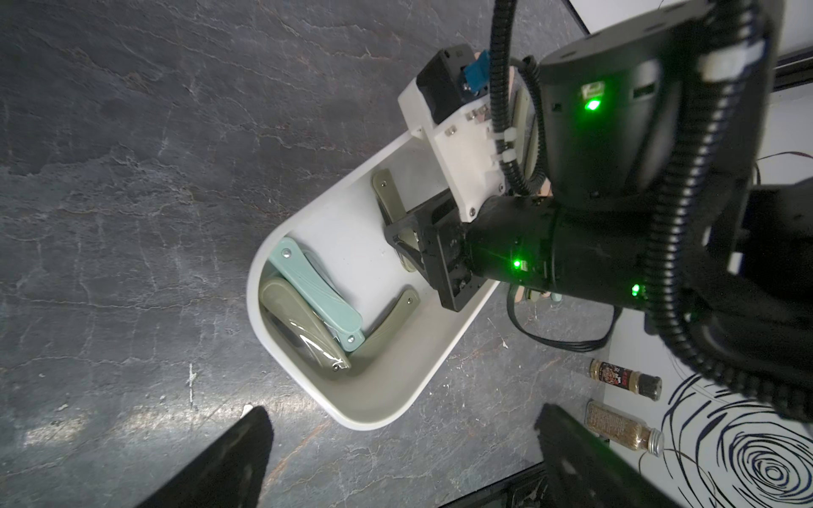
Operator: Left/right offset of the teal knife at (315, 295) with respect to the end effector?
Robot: 6.9 cm to the left
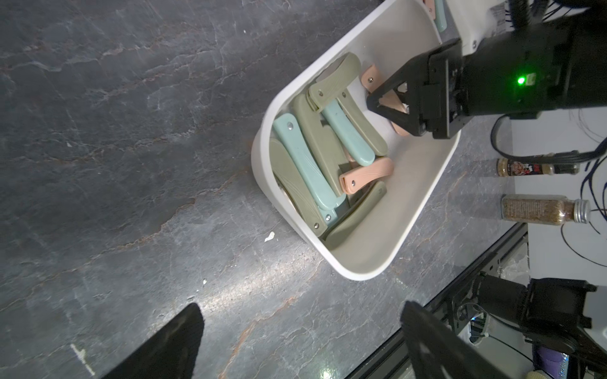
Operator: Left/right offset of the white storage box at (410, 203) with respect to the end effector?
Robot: 11.2 cm to the right
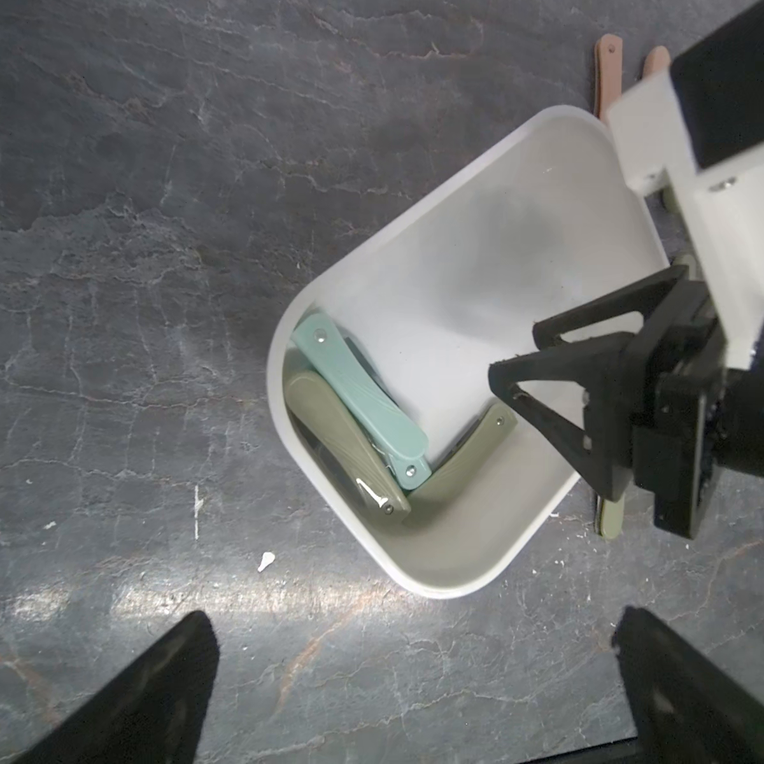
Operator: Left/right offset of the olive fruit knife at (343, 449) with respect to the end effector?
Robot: 3.7 cm to the left
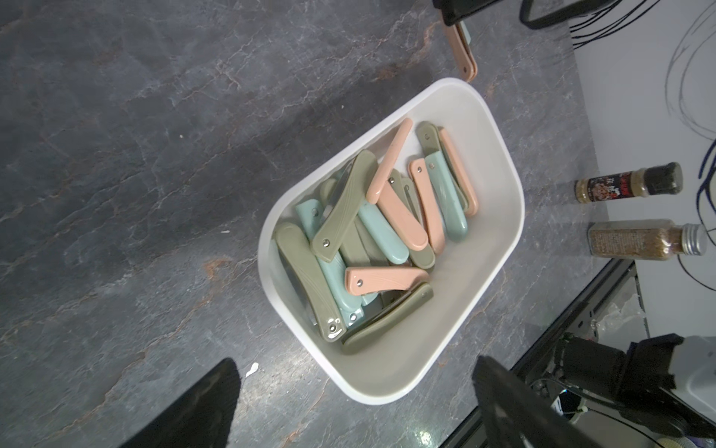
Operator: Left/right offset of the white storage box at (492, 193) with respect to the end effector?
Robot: 15.1 cm to the right
